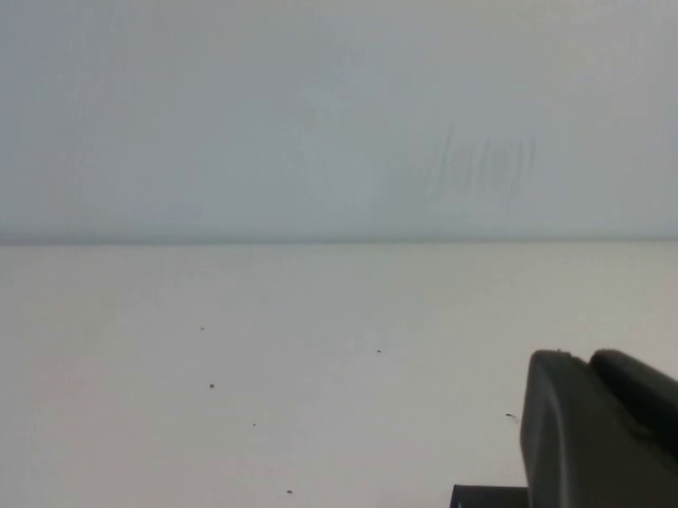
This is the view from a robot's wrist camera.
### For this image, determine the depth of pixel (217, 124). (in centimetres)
65.3 cm

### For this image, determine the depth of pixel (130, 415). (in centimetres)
42.3 cm

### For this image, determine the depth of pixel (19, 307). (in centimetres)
57.5 cm

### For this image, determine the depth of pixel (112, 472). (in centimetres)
37.1 cm

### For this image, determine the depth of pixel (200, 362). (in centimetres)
48.9 cm

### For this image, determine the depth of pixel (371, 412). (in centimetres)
43.1 cm

